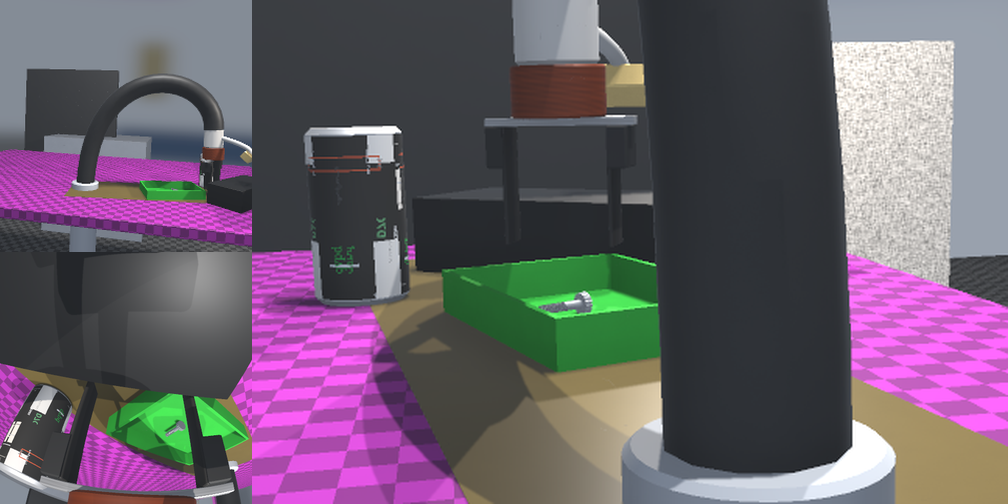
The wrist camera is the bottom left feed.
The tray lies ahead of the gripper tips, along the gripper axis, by 1 in.
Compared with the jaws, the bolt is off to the right.
